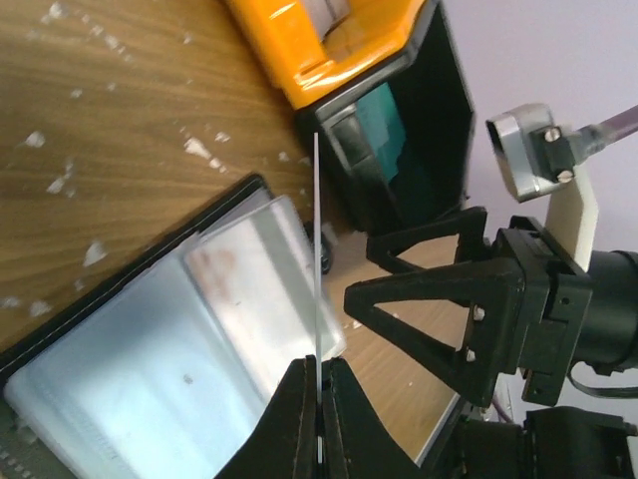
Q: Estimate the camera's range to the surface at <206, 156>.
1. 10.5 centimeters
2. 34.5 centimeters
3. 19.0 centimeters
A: 3
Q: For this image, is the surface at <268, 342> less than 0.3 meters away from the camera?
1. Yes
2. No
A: 1
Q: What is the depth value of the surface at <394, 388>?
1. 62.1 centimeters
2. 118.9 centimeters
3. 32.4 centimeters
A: 3
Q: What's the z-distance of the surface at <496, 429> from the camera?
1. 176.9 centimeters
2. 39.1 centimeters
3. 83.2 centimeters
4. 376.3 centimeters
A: 2
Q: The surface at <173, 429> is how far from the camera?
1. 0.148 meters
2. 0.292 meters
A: 1
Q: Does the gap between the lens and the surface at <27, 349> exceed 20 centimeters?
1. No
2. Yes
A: 1
